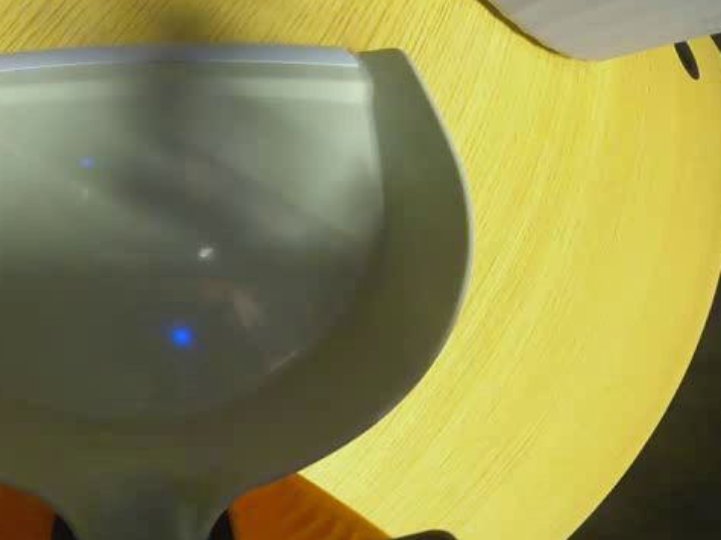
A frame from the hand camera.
**which is deeper the spot at (484, 317) or the spot at (34, 269)
Format: JSON**
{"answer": "spot at (484, 317)"}

**What distance is the spot at (93, 131) from the camera at (mm)? Format: JSON**
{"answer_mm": 137}

**Does the spot at (550, 275) appear closer to the camera than the spot at (49, 269) in this picture? Format: JSON**
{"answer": false}

**Camera distance of the smooth pale grey plastic dustpan at (137, 248) (mm)? Format: JSON**
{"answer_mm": 146}

